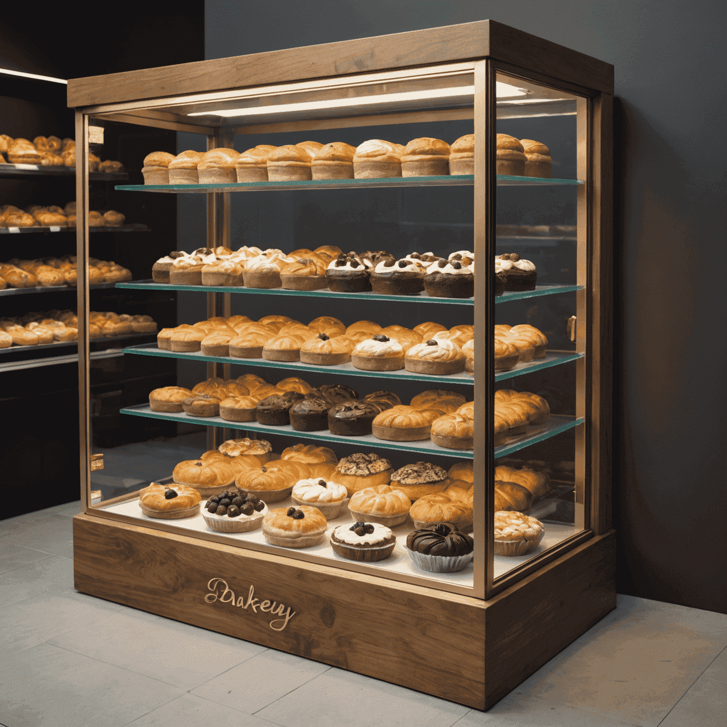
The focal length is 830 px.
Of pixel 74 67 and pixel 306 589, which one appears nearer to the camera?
pixel 306 589

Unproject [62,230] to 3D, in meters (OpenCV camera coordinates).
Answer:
(-1.99, -0.88, 5.51)

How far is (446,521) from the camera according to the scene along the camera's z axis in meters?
3.39

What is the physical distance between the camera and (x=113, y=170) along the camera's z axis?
3895 millimetres

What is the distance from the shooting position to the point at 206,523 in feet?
12.5

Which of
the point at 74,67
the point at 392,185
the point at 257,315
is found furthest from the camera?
the point at 74,67

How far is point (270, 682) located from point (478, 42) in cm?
241

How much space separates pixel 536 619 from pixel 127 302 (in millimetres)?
2435

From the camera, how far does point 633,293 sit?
12.5 ft

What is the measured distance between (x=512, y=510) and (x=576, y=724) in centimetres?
81

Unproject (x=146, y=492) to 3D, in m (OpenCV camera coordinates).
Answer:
(-1.03, 0.61, 3.96)

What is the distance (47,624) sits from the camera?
3643mm

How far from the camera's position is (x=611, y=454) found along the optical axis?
383 centimetres

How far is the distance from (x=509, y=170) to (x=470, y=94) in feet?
1.03

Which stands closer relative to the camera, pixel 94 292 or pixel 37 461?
pixel 94 292

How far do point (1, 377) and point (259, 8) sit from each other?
271 centimetres

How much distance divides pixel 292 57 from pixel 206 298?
1.68 m

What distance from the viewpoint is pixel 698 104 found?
3.60m

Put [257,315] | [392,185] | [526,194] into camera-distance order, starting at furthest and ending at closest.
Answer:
[257,315] → [392,185] → [526,194]

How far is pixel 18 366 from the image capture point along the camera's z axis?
5.25 metres

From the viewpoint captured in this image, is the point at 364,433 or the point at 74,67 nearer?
the point at 364,433

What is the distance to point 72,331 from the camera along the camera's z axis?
18.2 feet

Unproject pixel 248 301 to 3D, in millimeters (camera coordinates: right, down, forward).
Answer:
(-646, -346, 4672)
